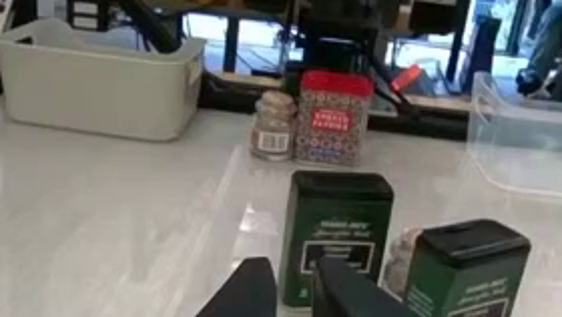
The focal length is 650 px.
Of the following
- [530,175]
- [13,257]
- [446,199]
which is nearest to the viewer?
[13,257]

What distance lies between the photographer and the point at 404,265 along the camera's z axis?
0.39 m

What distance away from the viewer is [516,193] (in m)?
0.61

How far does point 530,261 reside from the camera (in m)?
0.48

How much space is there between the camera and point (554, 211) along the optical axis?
567 millimetres

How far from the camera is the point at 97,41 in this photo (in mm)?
760

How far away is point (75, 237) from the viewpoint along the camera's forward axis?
439 millimetres

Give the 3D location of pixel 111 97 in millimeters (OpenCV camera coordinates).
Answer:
(-166, -60, 633)

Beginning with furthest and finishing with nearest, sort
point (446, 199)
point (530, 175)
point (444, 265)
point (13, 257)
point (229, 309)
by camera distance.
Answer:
point (530, 175) → point (446, 199) → point (13, 257) → point (444, 265) → point (229, 309)

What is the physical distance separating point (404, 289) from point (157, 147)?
1.098ft

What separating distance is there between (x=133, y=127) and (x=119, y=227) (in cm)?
20.5

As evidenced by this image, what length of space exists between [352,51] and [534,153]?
0.20m

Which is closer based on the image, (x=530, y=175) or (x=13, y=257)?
(x=13, y=257)

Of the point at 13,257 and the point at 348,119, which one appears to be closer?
the point at 13,257

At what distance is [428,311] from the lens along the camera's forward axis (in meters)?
0.34

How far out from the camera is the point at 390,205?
0.39m

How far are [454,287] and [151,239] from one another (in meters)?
0.21

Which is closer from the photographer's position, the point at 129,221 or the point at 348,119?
the point at 129,221

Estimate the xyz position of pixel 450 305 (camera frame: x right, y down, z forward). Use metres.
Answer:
(0.085, 0.074, 0.330)

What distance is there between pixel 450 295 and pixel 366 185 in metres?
0.09

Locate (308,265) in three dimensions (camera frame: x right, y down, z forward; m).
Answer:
(0.016, 0.065, 0.395)

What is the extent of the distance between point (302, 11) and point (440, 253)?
309mm

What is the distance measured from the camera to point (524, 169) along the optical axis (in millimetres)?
648
